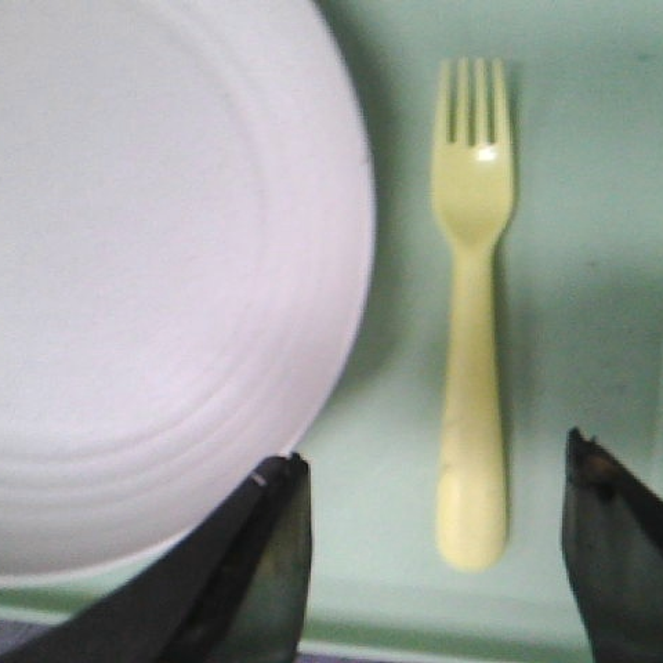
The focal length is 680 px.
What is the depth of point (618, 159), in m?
0.210
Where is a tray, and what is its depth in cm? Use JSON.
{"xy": [604, 207], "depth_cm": 21.1}
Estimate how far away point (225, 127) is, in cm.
21.5
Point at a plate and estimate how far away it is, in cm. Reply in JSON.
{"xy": [149, 276], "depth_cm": 21.7}
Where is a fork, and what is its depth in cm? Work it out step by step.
Pixel: (473, 318)
Edge pixels: (473, 60), (473, 571)
Span in the image = 571 - 60 = 511 px
Actual span: about 15.7 cm
Depth = focal length * actual span / span in the image = 680 * 15.7 / 511 = 20.9 cm
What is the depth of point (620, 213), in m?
0.211
